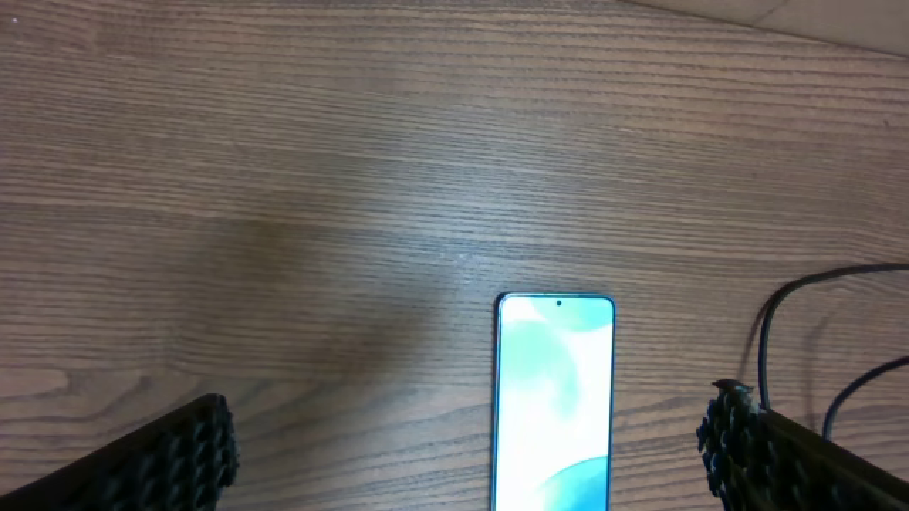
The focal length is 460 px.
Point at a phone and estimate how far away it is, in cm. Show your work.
Pixel: (557, 327)
Endpoints: (494, 401), (611, 404)
Size in pixels = √((611 − 494)² + (404 − 401)²) = 117 px
Physical size ≈ 7.5 cm
Distance = focal length × physical size ÷ size in pixels = 460 × 7.5 ÷ 117 = 29.5 cm
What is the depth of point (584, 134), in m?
0.292
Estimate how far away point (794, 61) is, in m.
0.318
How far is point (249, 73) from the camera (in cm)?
25.8
